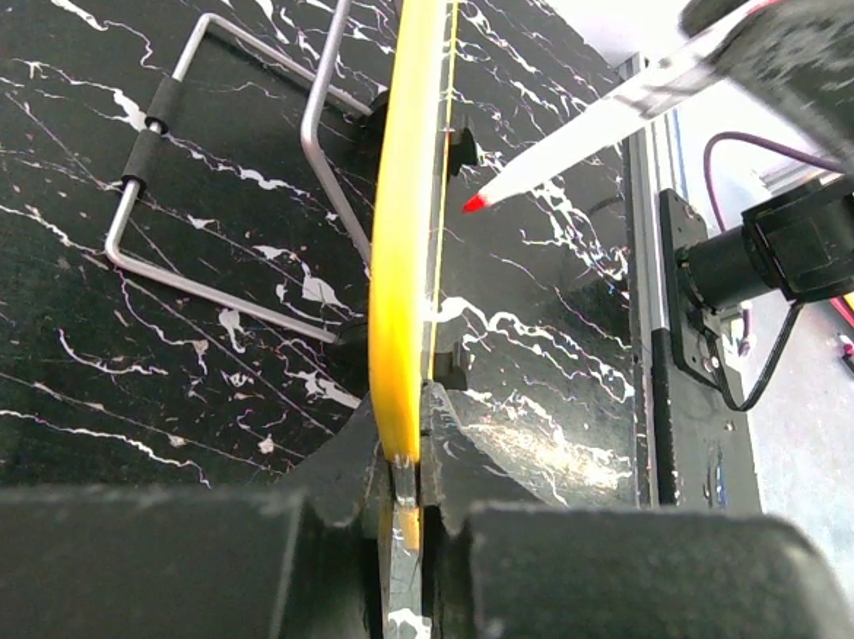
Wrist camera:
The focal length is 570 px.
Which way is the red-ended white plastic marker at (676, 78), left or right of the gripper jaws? Right
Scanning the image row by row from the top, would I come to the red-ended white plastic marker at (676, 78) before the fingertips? Yes
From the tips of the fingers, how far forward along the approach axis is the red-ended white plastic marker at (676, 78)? 25 millimetres
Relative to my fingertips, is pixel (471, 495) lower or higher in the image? Lower
